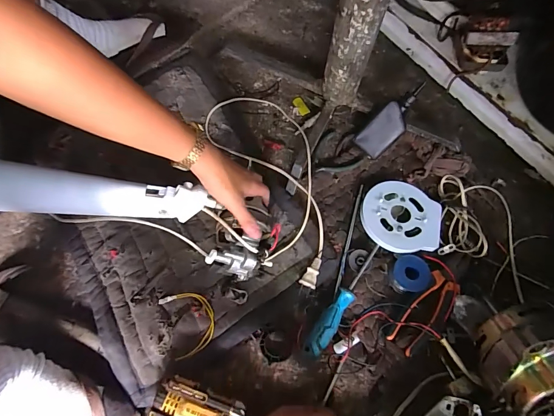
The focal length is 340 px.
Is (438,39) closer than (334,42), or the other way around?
(334,42)

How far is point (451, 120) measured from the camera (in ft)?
2.049

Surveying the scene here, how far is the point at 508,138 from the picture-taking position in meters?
0.577

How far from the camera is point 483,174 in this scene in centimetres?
60.7

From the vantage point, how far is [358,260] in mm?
519

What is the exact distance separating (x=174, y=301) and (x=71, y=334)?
146 mm

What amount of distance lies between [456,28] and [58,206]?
2.262ft

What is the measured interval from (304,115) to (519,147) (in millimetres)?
374

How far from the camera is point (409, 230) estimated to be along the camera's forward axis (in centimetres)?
52.4

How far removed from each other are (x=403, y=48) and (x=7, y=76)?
0.616 m

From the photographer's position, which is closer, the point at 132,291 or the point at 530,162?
the point at 132,291

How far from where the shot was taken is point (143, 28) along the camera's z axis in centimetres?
60.9

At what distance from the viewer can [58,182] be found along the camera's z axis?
0.454 m

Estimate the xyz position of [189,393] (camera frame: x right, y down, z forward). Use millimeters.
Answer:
(-110, 235, 436)

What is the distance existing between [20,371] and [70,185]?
0.751ft

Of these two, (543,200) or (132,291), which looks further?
(543,200)

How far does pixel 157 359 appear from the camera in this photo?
0.482m

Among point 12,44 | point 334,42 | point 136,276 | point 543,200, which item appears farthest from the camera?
point 543,200

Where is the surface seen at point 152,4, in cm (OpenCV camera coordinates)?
(-27.1, -44.2, 73.5)

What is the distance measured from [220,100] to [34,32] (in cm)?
40.0

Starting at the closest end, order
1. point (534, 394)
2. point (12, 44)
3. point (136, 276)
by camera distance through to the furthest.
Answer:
1. point (12, 44)
2. point (534, 394)
3. point (136, 276)

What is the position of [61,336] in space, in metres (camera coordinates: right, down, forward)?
(-0.304, 0.181, 0.487)

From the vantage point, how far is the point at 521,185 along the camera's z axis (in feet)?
1.943
